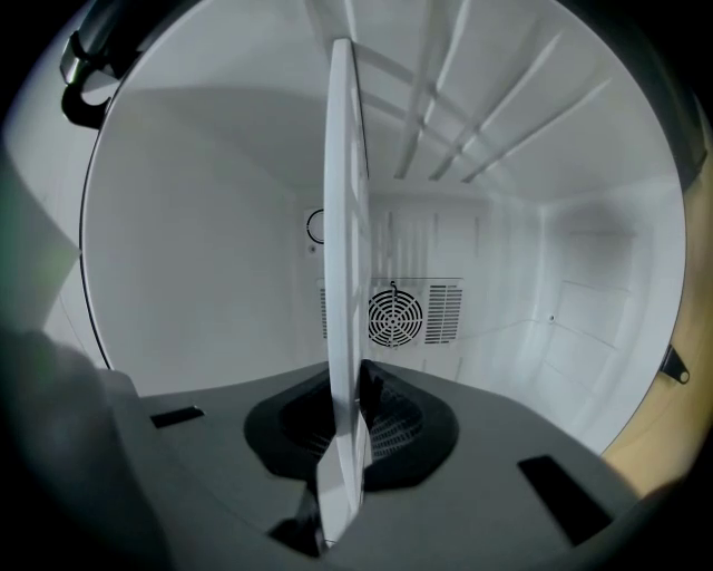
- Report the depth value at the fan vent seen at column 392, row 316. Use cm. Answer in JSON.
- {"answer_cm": 20.7}
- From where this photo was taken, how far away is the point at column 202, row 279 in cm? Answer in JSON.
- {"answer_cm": 11.5}
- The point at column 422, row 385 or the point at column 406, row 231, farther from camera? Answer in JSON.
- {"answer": "point at column 406, row 231"}
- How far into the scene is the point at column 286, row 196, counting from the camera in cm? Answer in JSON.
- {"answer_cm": 19.1}
